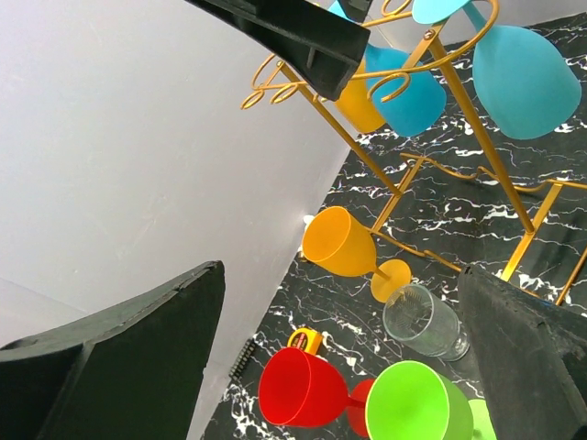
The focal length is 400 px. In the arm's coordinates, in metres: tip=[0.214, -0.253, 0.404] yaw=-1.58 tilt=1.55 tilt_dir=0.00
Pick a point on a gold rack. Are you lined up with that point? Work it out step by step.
Gold rack: at (429, 45)
Going straight down, the gripper lands at: (571, 435)
Error right in the image ≈ 0.041 m (measured parallel to the ground, though from here the point appears left of the landing spot)
Error up in the image ≈ 0.211 m
Image right, in the arm's axes = (cos(yaw), sin(yaw)) = (cos(-1.58), sin(-1.58)) = (-0.009, -1.000)
Image up, in the arm's axes = (-sin(yaw), cos(yaw)) = (1.000, -0.009)
Move = error right * image right + error up * image up = 0.041 * (-0.009, -1.000) + 0.211 * (1.000, -0.009) = (0.211, -0.043) m
Target = tip + move = (0.214, -0.253) + (0.211, -0.043) = (0.425, -0.296) m
Distance to move = sqrt(0.211^2 + (-0.043)^2) = 0.215 m
Lined up (within 0.02 m)? 0.215 >= 0.02, so no
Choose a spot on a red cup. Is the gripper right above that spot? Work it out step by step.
Red cup: at (316, 398)
Going straight down, the gripper lands at: (571, 435)
Error right in the image ≈ -0.212 m
Error up in the image ≈ 0.040 m
Image right, in the arm's axes = (cos(yaw), sin(yaw)) = (cos(-1.58), sin(-1.58)) = (-0.009, -1.000)
Image up, in the arm's axes = (-sin(yaw), cos(yaw)) = (1.000, -0.009)
Move = error right * image right + error up * image up = -0.212 * (-0.009, -1.000) + 0.040 * (1.000, -0.009) = (0.042, 0.212) m
Target = tip + move = (0.214, -0.253) + (0.042, 0.212) = (0.256, -0.041) m
Distance to move = sqrt(0.042^2 + 0.212^2) = 0.216 m
Lined up (within 0.02 m)? 0.216 >= 0.02, so no
